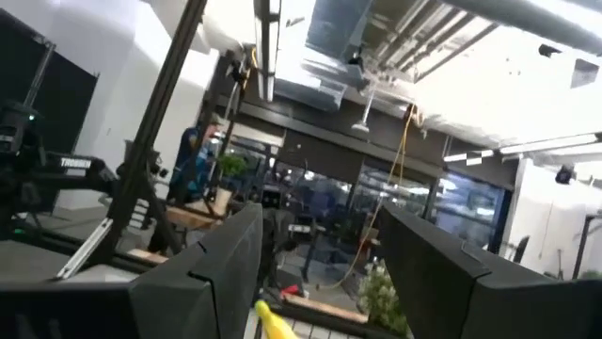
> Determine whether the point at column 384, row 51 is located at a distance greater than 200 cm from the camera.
yes
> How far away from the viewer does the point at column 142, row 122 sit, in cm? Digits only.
74.5
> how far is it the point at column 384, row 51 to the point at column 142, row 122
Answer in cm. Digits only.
330.7
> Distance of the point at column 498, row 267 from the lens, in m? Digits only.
0.062
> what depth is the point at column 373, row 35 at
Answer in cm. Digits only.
329.1
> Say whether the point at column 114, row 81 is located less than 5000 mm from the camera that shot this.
yes
